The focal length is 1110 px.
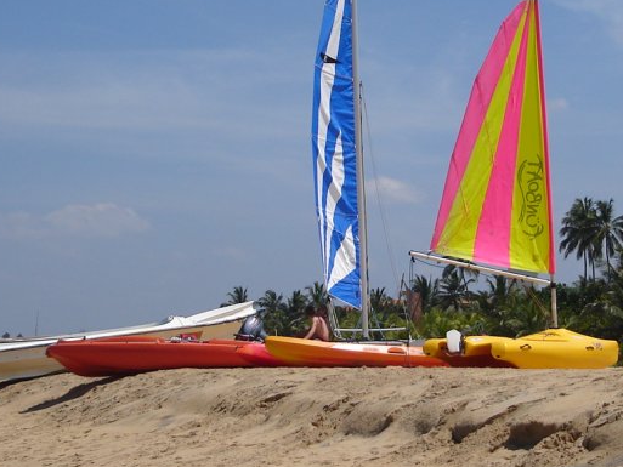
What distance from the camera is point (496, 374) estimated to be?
34.5 ft

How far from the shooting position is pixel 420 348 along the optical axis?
13.7 metres

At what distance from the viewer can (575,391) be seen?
8.07 meters

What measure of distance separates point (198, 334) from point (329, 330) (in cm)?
510

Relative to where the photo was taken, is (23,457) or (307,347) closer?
(23,457)

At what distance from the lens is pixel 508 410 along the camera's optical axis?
7.96m

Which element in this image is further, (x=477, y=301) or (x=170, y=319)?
(x=477, y=301)

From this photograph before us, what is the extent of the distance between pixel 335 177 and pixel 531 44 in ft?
18.6

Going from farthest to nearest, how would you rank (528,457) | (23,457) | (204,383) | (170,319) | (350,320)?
(350,320), (170,319), (204,383), (23,457), (528,457)

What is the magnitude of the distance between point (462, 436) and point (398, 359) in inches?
215

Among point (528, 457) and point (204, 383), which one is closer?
point (528, 457)

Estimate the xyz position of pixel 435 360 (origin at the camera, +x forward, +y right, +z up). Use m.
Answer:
(13.24, 1.47, -1.52)

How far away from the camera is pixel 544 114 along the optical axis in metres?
14.1

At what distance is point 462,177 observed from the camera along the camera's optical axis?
14716mm

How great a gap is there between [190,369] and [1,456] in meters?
3.95

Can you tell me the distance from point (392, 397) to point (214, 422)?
2329mm

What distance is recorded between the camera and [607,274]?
51.2 meters

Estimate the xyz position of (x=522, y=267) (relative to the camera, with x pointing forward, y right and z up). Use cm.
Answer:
(1396, 265, -43)

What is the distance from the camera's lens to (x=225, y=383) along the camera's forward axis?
12555 mm

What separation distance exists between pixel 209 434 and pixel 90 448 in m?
1.33

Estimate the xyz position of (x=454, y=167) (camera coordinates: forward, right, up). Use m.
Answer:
(14.86, 1.92, 0.88)

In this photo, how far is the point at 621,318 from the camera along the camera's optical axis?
35.8 meters

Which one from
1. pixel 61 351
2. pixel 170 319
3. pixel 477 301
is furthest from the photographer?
pixel 477 301
